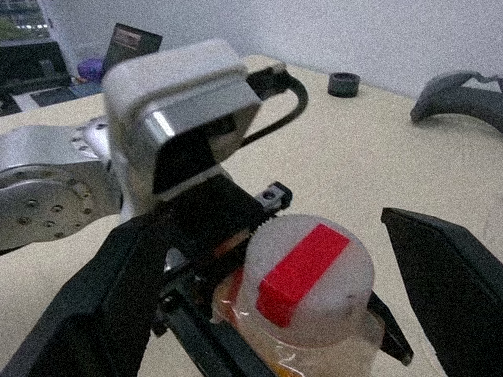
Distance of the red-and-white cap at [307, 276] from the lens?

about 3.5 inches

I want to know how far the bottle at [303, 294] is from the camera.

about 3.4 inches

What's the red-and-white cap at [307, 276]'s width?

about 1.5 inches

